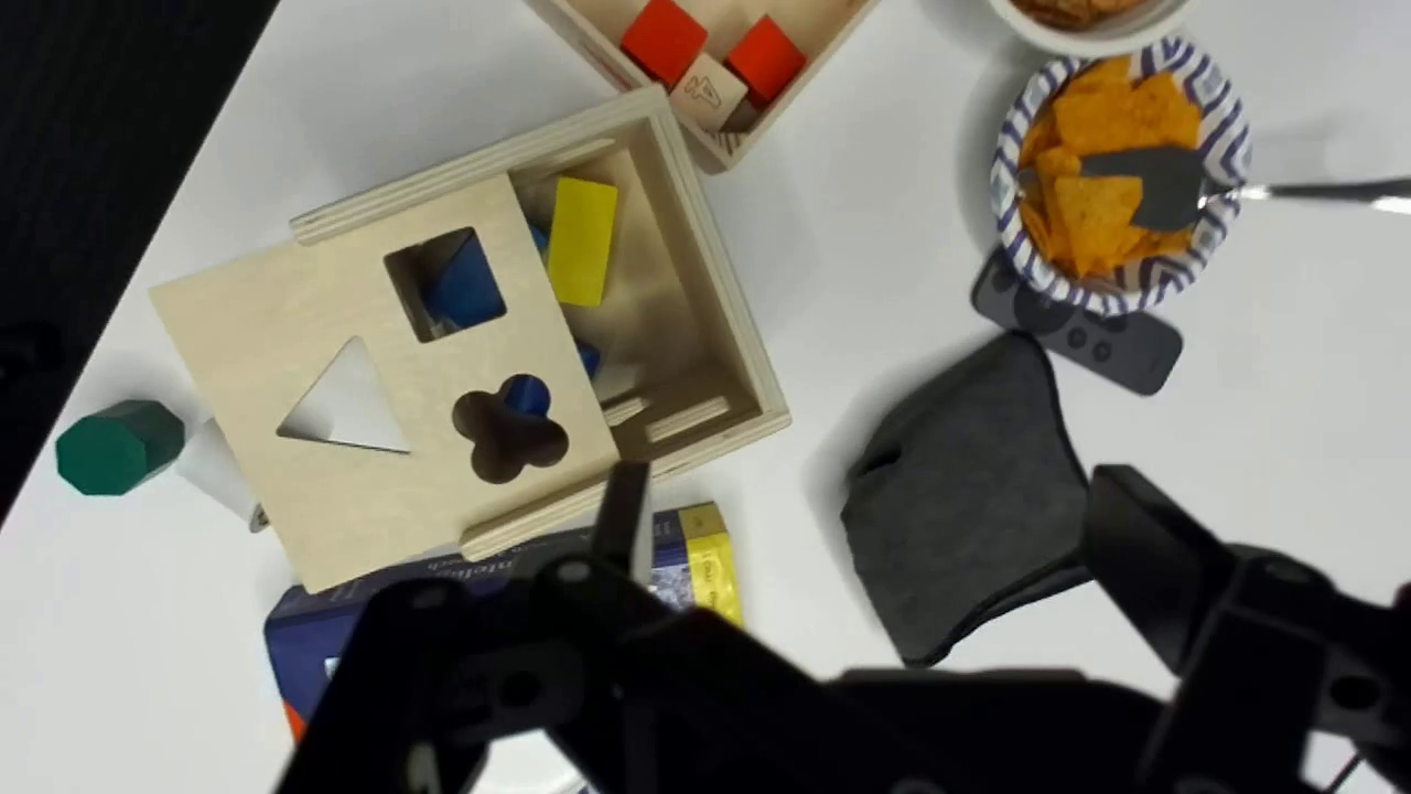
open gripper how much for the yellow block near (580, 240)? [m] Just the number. 0.031
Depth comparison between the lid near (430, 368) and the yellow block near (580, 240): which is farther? yellow block
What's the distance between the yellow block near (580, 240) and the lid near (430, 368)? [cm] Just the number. 11.5
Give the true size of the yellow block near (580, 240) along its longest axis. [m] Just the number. 0.060
